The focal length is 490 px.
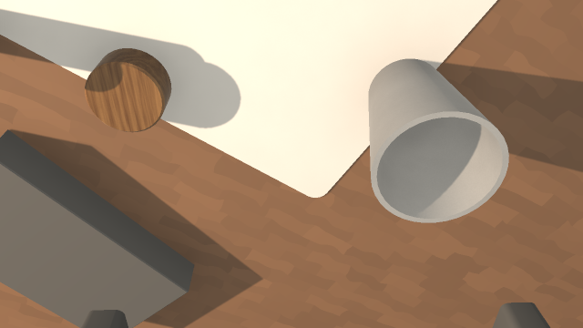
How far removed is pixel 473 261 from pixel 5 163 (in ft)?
1.151

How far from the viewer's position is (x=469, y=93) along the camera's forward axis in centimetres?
31.5

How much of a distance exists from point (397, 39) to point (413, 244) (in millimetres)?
172

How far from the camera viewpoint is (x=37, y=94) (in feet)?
1.033

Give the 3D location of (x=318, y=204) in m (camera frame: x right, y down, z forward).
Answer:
(0.020, 0.030, 0.367)

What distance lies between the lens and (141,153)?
1.118 ft

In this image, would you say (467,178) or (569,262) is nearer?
(467,178)

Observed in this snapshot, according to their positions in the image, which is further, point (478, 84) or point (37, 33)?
point (478, 84)

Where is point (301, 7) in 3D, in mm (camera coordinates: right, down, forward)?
(6, -90, 283)

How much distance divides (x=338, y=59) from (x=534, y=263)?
24.6 cm

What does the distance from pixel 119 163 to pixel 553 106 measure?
11.62 inches

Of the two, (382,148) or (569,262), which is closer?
(382,148)

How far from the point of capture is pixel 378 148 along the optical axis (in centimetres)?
23.7

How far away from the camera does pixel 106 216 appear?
1.163ft

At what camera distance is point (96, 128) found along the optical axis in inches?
12.97

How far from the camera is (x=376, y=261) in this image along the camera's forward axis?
401mm

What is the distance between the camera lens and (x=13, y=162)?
317 millimetres
